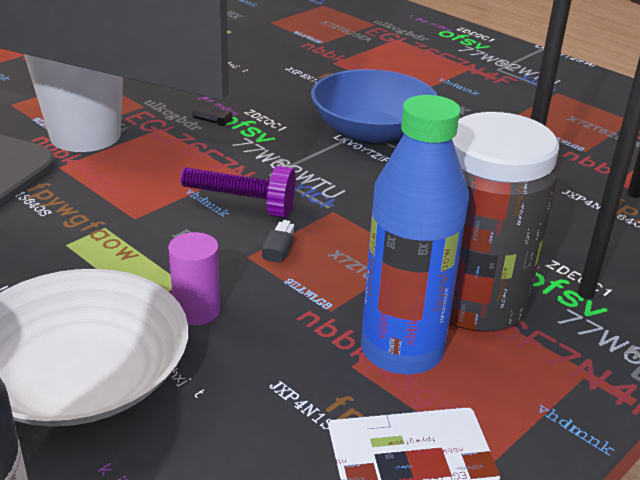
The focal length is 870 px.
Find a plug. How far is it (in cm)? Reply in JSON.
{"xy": [278, 242], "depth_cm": 62.3}
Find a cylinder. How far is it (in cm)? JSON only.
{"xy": [195, 276], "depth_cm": 54.3}
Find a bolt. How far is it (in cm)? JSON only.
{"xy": [248, 187], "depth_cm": 66.5}
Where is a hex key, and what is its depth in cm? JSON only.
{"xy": [213, 116], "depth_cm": 79.5}
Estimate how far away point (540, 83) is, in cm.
57.7
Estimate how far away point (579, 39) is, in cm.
268.9
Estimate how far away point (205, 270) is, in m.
0.543
